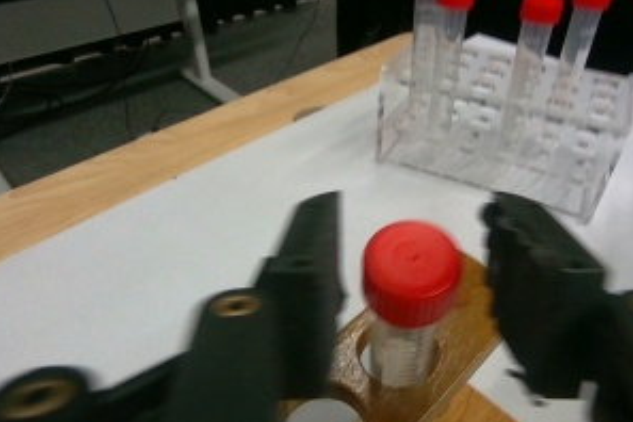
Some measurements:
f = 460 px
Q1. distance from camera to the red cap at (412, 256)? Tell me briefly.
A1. In camera coordinates, the red cap at (412, 256) has a depth of 8.3 centimetres.

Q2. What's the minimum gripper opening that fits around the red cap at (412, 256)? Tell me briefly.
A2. The estimated width of the red cap at (412, 256) is 1.7 centimetres.

